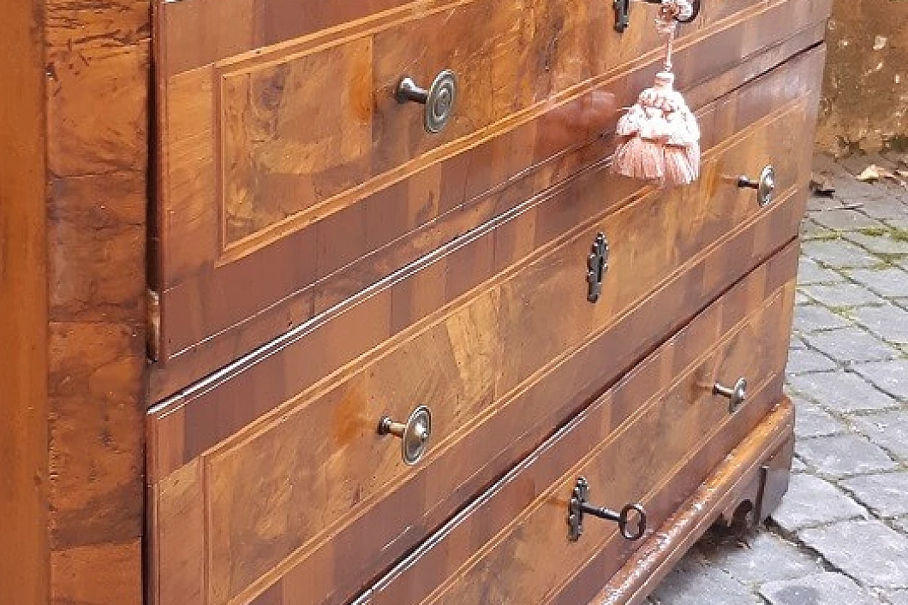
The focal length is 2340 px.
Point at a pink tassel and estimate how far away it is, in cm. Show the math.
Location: (660, 124)
Opposite edges: (654, 182), (672, 2)
Span in the image = √((672 − 654)² + (182 − 2)²) = 181 px
True span ≈ 14.2 cm
Distance = focal length × true span ÷ span in the image = 2340 × 14.2 ÷ 181 = 183.6 cm
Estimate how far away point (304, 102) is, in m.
1.423
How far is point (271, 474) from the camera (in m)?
1.486
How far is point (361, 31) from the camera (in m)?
1.468
